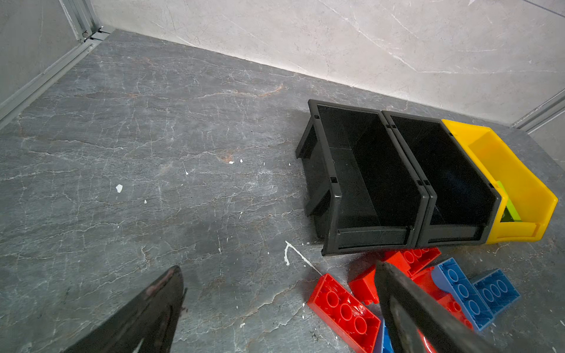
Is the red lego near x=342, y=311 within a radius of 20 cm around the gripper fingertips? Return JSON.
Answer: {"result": true}
